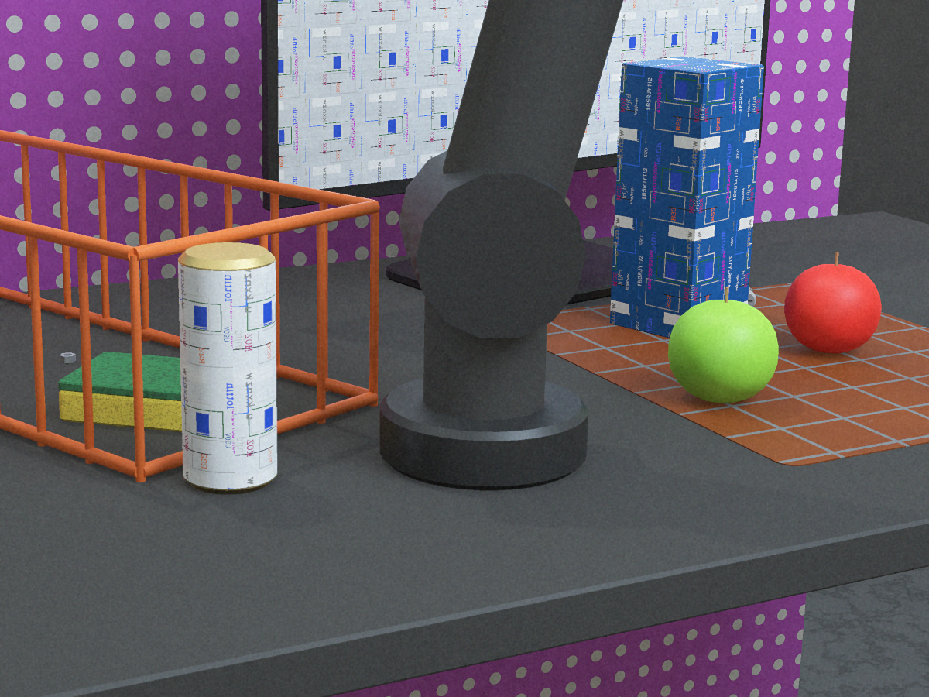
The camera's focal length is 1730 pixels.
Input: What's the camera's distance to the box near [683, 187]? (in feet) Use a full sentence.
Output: In camera coordinates, the box near [683, 187] has a depth of 4.2 ft.
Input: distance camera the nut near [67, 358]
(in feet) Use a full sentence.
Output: The nut near [67, 358] appears at a camera distance of 4.0 ft.
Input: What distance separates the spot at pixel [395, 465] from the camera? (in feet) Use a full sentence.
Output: The spot at pixel [395, 465] has a depth from the camera of 3.3 ft.
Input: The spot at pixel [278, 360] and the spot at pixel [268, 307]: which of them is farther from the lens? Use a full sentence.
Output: Between the spot at pixel [278, 360] and the spot at pixel [268, 307], the one lying at greater depth is the spot at pixel [278, 360].
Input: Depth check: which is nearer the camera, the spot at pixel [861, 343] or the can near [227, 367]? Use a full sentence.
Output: Of the spot at pixel [861, 343] and the can near [227, 367], the one in front from the camera's view is the can near [227, 367].
